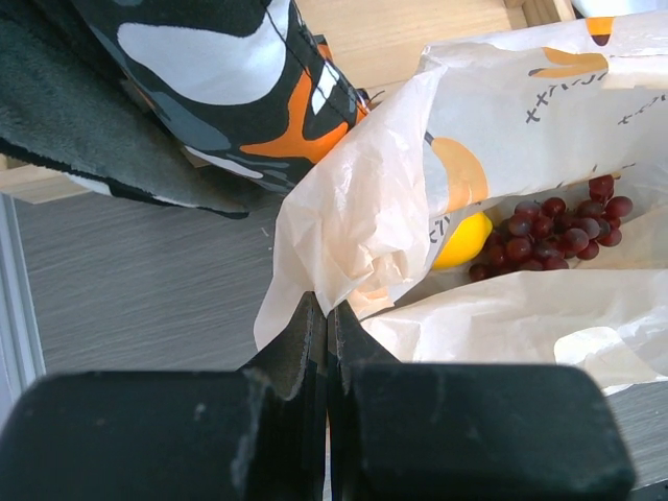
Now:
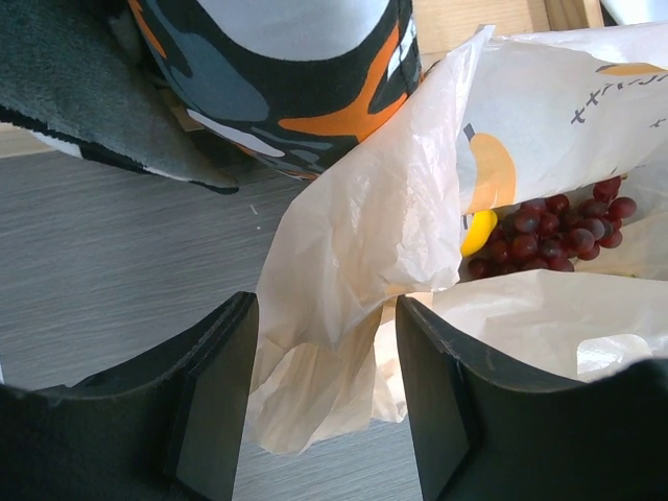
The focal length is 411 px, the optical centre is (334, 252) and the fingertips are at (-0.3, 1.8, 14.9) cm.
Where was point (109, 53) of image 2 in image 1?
[117, 108]
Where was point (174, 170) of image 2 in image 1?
[181, 198]
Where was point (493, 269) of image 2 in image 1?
[491, 273]
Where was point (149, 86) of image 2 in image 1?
[156, 130]
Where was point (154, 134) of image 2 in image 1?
[161, 168]
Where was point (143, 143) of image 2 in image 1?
[151, 176]
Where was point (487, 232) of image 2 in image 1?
[483, 238]
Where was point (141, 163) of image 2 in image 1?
[150, 193]
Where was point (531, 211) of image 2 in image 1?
[524, 215]
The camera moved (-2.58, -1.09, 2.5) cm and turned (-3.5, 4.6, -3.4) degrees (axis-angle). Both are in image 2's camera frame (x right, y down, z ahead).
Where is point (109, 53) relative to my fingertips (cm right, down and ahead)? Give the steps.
Same point in image 1: (117, 108)
Lens distortion: small
Without the rotation = (117, 108) rotated by (3.5, -4.6, 3.4) degrees = (77, 57)
Disparity in x = 77 − 109 = -32 px
Pixels from centre = 77 − 334 = -257 px
Depth = (focal length × move right − pixels from centre × move ahead) ÷ disparity = (411 × (-2.58) − (-257) × 2.5) ÷ (-32) = (-1060.38 − (-642.5)) ÷ (-32) = -417.88 ÷ (-32) = 13.1 cm
Right of the camera = (x − centre x) × depth ÷ focal length = (109 − 334) × 13.1 ÷ 411 = -7.2 cm
Down from the camera = (y − centre y) × depth ÷ focal length = (53 − 252) × 13.1 ÷ 411 = -6.3 cm
From the fingertips = (right, down, depth) − fingertips = (-7.2, -6.3, 13.1) − (-0.3, 1.8, 14.9) = (-6.9, -8.1, -1.8) cm
Would the fingertips close on that exact spot? no
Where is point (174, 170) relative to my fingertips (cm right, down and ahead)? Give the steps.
Same point in image 1: (181, 198)
Lens distortion: small
Without the rotation = (181, 198) rotated by (3.5, -4.6, 3.4) degrees = (145, 159)
Disparity in x = 145 − 174 = -29 px
Pixels from centre = 145 − 334 = -189 px
Depth = (focal length × move right − pixels from centre × move ahead) ÷ disparity = (411 × (-2.58) − (-189) × 2.5) ÷ (-29) = (-1060.38 − (-472.5)) ÷ (-29) = -587.88 ÷ (-29) = 20.3 cm
Right of the camera = (x − centre x) × depth ÷ focal length = (174 − 334) × 20.3 ÷ 411 = -7.9 cm
Down from the camera = (y − centre y) × depth ÷ focal length = (170 − 252) × 20.3 ÷ 411 = -4.1 cm
From the fingertips = (right, down, depth) − fingertips = (-7.9, -4.1, 20.3) − (-0.3, 1.8, 14.9) = (-7.6, -5.9, 5.4) cm
Would the fingertips close on that exact spot? no
